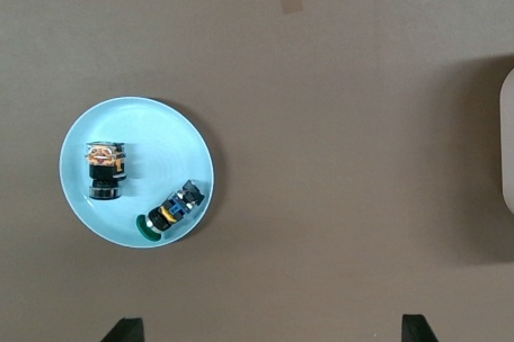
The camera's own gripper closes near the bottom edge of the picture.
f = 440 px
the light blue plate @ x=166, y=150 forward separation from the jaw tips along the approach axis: 36.8 centimeters
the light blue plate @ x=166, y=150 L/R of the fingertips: left
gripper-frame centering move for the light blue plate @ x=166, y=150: left 15.6 centimeters / up 4.3 centimeters
